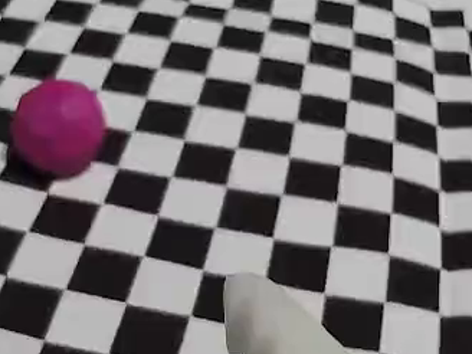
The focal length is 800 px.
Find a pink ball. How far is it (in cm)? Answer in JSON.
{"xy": [59, 121], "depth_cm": 26.6}
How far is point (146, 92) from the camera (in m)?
0.320
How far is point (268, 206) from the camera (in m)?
0.276
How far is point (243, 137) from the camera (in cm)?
30.1
